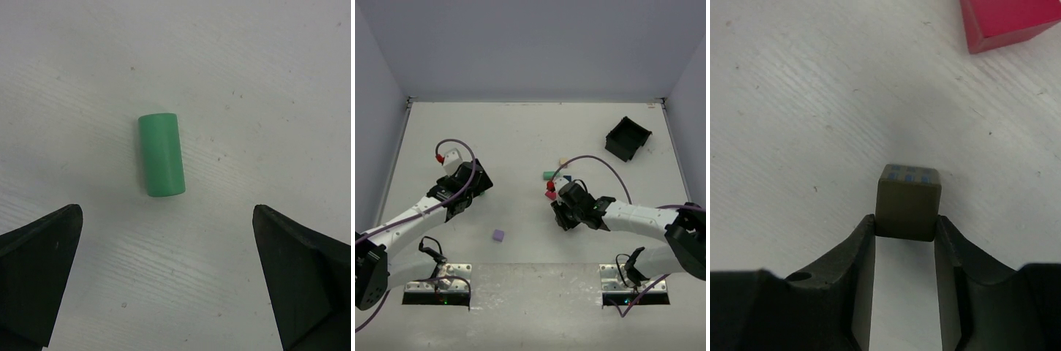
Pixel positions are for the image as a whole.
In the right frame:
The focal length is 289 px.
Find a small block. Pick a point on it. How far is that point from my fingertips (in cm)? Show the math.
Where the fingertips would meet: pixel (907, 214), depth: about 14.9 cm
Small block: pixel (908, 197), depth: about 13.1 cm
Ahead = object depth - fingertip depth = 13.1 - 14.9 = -1.8 cm
Right of the fingertips: about 0.1 cm
Down from the fingertips: about -1.0 cm
Straight-line distance = sqrt(ahead^2 + right^2 + down^2) = sqrt((-1.8)^2 + 0.1^2 + (-1.0)^2) = 2.1 cm
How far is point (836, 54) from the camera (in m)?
0.142
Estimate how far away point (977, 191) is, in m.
0.157
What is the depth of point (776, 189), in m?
0.164
